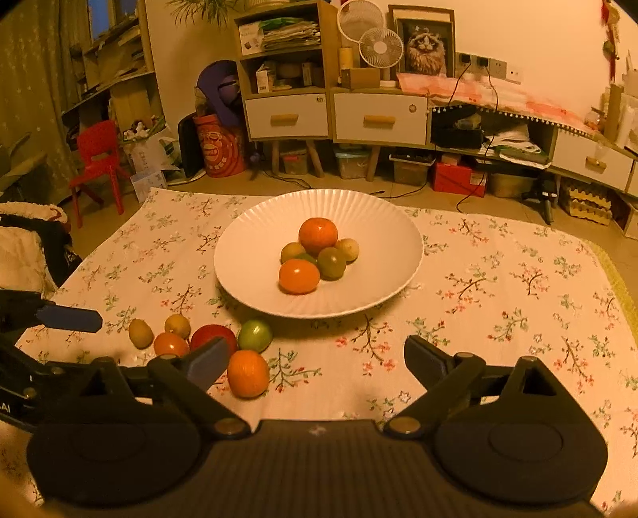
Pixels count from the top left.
### Give me the range from the camera to pixel 455,57.
The depth at pixel 455,57 is 932 millimeters.

### The red chair @ 98,159 or the green fruit @ 255,336: which one is farther away from the camera?
Of the red chair @ 98,159 and the green fruit @ 255,336, the one sitting further away is the red chair.

### How much distance separates the camera from the orange @ 318,235?
The image puts the orange @ 318,235 at a depth of 308 millimeters.

### How far is the white ribbed plate @ 247,247 from where the picture was taken?
Looking through the camera, the white ribbed plate @ 247,247 is about 316 millimeters away.

### What's the as-the-crow-flies distance from the red chair @ 98,159 to the white ribbed plate @ 247,247?
The red chair @ 98,159 and the white ribbed plate @ 247,247 are 1701 millimeters apart.

### What's the camera depth reading for pixel 243,171?
In this image, the depth of pixel 243,171 is roughly 1452 millimeters.

### How far back from the lens is the floral tablecloth @ 499,299?
The floral tablecloth @ 499,299 has a depth from the camera of 256 millimeters.

### I need to know which is nearer the camera, pixel 465,251 or pixel 307,124.
Of pixel 465,251 and pixel 307,124, the one in front from the camera's view is pixel 465,251.

